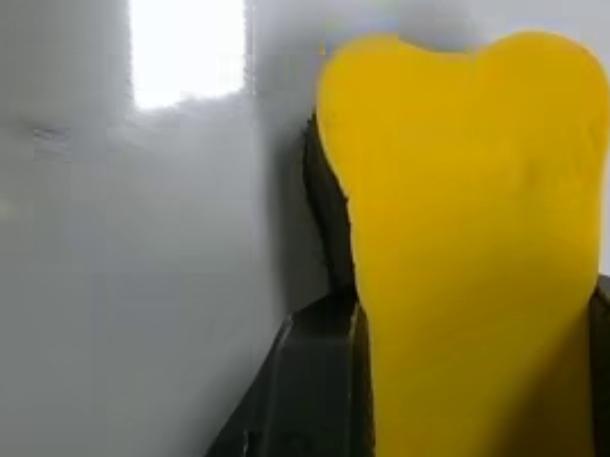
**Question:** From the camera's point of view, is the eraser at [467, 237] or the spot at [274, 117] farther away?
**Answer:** Looks like the spot at [274, 117].

